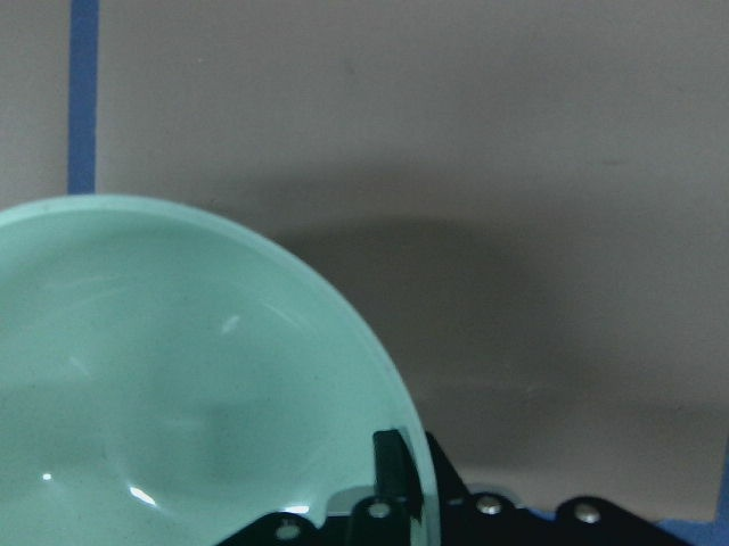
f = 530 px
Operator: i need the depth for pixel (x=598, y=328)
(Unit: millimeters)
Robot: Approximately 177 mm
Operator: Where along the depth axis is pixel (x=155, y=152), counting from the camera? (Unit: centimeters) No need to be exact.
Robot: Approximately 18 cm
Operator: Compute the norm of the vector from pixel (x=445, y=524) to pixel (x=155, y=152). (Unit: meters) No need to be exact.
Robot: Approximately 0.14 m
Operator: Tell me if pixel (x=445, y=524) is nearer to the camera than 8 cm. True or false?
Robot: False
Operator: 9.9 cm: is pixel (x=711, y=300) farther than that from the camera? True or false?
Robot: True
